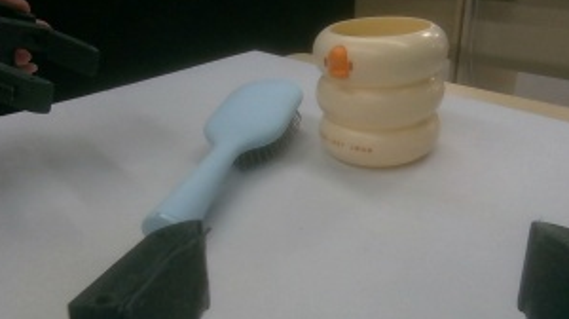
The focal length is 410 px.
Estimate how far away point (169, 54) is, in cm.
79.4
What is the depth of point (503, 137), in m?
0.378
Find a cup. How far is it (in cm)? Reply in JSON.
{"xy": [380, 54], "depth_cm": 28.6}
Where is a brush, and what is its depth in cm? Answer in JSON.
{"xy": [251, 124], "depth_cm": 33.5}
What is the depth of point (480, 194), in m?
0.300
